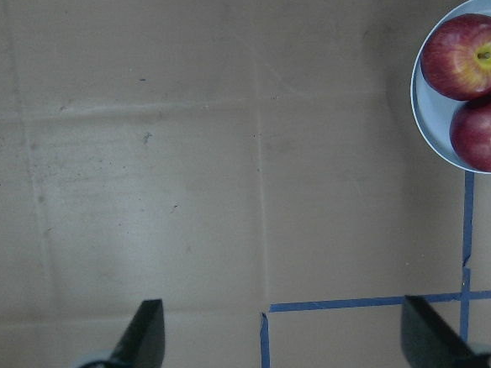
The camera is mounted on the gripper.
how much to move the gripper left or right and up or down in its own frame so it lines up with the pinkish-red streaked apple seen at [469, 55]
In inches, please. right by 7.0 inches and up by 5.5 inches
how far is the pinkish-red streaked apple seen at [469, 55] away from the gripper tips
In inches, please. roughly 11.7 inches
